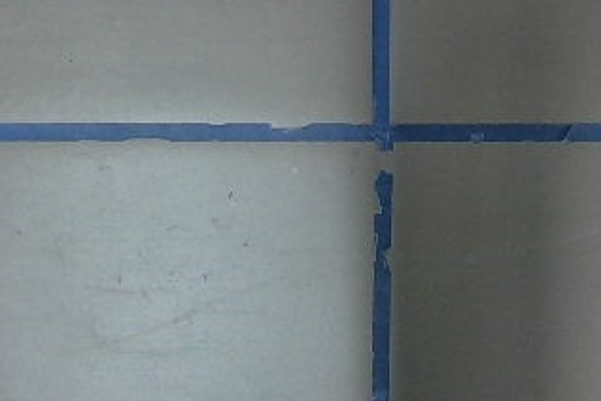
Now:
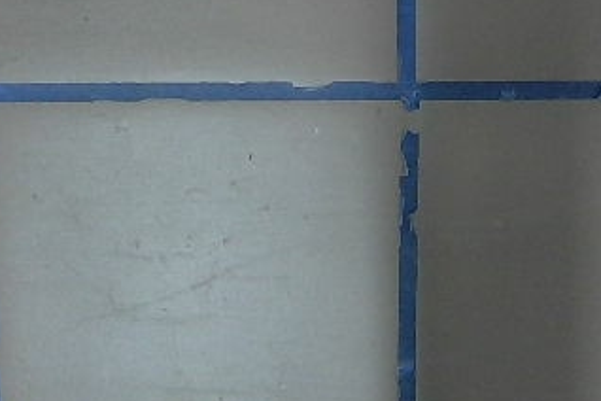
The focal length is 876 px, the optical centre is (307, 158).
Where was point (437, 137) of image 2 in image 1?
[409, 176]
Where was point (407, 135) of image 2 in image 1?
[381, 174]
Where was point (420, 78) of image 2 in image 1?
[393, 121]
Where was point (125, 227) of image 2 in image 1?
[108, 263]
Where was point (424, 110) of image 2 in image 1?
[397, 151]
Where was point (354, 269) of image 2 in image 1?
[330, 303]
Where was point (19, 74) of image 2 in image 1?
[5, 115]
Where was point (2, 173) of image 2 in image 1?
out of view
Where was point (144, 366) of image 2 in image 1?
[126, 397]
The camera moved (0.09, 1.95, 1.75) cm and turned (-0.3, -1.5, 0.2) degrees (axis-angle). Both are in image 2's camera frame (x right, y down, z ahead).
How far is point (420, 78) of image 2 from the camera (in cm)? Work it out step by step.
Match in image 1: (393, 121)
Lens distortion: small
Without the rotation = (393, 121) rotated by (0.3, 1.5, -0.2) degrees = (416, 116)
Shift in y = 116 - 78 = 38 px
Pixels from centre = 116 - 158 = -42 px
Depth = (focal length * move down - pixels from centre * move ahead) / shift = (876 * 1.95 - (-42) * 1.75) / 38 = (1708.2 - (-73.5)) / 38 = 1781.7 / 38 = 46.9 cm
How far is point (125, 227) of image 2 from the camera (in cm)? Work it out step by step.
Match in image 1: (108, 263)
Lens distortion: small
Without the rotation = (108, 263) rotated by (0.3, 1.5, -0.2) degrees = (132, 258)
Shift in y = 258 - 227 = 31 px
Pixels from centre = 258 - 158 = 100 px
Depth = (focal length * move down - pixels from centre * move ahead) / shift = (876 * 1.95 - 100 * 1.75) / 31 = (1708.2 - 175) / 31 = 1533.2 / 31 = 49.5 cm
